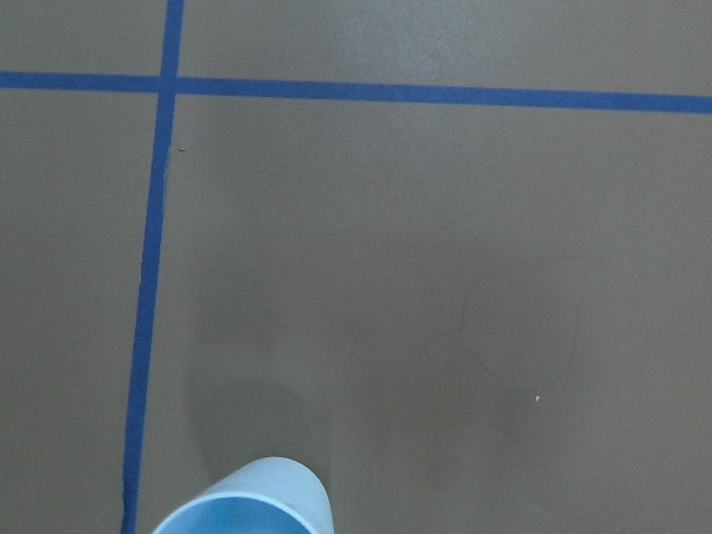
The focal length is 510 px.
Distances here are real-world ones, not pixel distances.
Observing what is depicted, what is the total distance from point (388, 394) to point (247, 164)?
135 mm

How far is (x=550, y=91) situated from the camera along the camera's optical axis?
262 millimetres

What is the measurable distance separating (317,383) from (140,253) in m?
0.110

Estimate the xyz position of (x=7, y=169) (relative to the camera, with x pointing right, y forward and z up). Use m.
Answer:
(-0.178, 0.260, 0.049)

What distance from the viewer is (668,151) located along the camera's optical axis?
260 millimetres

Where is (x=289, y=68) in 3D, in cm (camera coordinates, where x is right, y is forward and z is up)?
(-3.4, 26.5, 10.2)

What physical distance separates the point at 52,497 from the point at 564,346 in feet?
0.853

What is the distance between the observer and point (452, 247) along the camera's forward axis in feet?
0.842

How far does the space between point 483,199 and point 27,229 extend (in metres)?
0.231

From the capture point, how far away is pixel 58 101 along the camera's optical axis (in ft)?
0.862

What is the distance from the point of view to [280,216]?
25.8 cm

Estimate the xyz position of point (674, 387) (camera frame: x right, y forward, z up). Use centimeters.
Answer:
(15.6, 25.1, -6.0)

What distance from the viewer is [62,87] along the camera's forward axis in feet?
0.868

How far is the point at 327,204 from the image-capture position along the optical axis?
0.258 meters

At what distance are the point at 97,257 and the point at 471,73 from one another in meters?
0.211

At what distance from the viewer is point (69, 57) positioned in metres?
0.265

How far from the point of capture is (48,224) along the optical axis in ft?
0.848

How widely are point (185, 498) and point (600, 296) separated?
226mm
